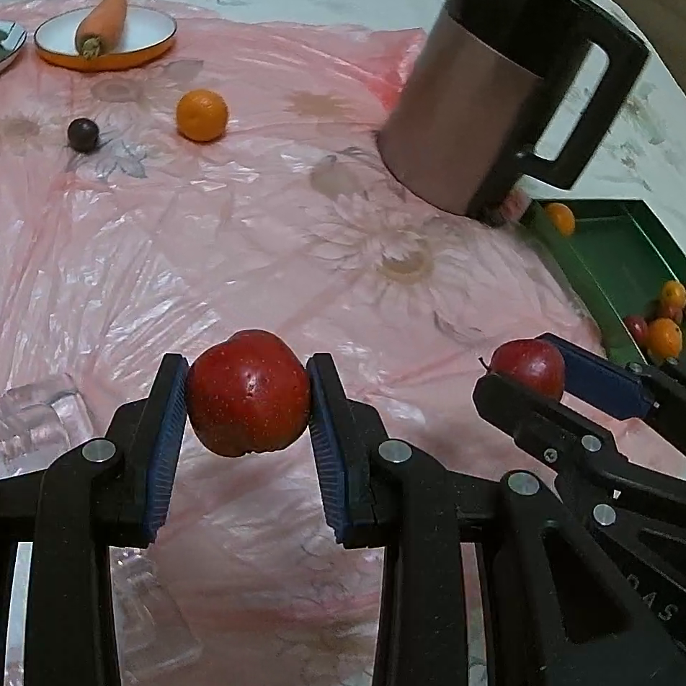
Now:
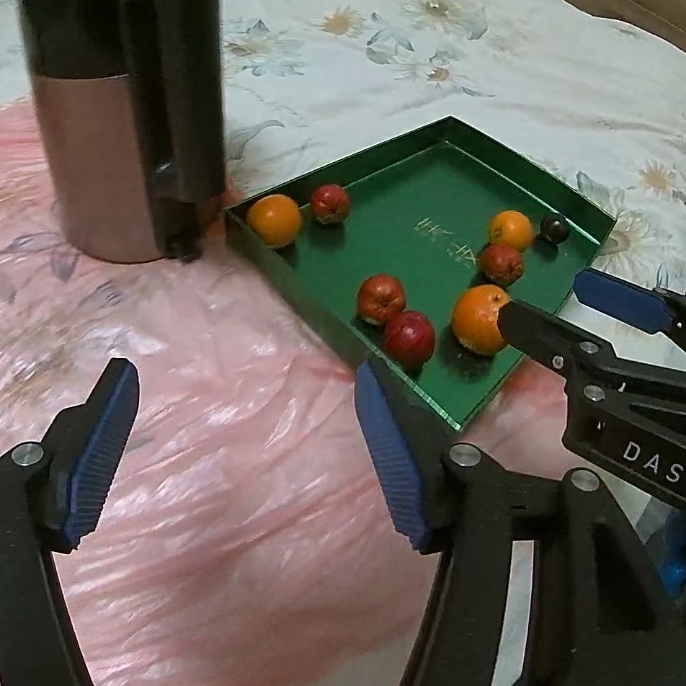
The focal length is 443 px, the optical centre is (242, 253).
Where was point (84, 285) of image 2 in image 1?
[423, 211]
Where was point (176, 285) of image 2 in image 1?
[493, 240]
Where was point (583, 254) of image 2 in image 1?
out of view
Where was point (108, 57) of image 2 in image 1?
[541, 59]
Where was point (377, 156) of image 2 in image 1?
[603, 207]
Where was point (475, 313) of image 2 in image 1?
[666, 334]
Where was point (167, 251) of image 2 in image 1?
[476, 212]
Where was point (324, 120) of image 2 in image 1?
hidden
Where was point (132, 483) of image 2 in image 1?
hidden
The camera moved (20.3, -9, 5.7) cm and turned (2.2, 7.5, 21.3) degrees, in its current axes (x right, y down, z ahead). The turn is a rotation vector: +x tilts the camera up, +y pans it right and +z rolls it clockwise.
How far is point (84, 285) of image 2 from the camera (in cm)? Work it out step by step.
Same point in image 1: (423, 211)
Lens distortion: too large to triangulate
Depth ≈ 31.3 cm
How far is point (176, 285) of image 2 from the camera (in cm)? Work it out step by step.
Same point in image 1: (493, 240)
Lens distortion: too large to triangulate
Depth ≈ 30.9 cm
